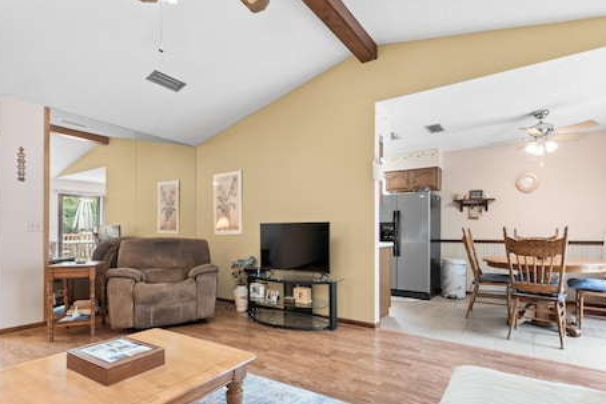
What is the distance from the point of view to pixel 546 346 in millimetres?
2748

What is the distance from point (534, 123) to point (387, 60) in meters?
2.13

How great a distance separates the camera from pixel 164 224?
5321mm

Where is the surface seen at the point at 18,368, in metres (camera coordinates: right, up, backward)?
(-1.37, -0.82, -1.60)

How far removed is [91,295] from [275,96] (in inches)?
124

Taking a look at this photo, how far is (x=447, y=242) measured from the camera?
5368mm

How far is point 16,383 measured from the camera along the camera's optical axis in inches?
56.6

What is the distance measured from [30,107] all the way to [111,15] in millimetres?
1771

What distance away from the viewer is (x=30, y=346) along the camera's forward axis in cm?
306

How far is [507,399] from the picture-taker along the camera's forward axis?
42.3 inches

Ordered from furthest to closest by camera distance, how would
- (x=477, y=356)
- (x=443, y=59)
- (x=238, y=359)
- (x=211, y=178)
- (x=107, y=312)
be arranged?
(x=211, y=178) → (x=107, y=312) → (x=443, y=59) → (x=477, y=356) → (x=238, y=359)

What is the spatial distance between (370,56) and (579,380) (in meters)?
3.42

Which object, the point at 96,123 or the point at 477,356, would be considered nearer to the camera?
the point at 477,356

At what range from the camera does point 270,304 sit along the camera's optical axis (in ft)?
14.2

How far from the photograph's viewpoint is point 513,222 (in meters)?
4.85

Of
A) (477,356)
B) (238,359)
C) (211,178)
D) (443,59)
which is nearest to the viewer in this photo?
(238,359)

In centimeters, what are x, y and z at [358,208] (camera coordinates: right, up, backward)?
(64, -9, -365)

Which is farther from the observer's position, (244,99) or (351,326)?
(244,99)

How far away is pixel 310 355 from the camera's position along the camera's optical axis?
268cm

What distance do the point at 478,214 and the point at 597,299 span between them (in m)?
1.89

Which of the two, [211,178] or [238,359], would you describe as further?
[211,178]

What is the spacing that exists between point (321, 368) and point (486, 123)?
363 cm

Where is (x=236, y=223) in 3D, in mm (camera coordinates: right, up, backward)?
(-935, -338, -4788)
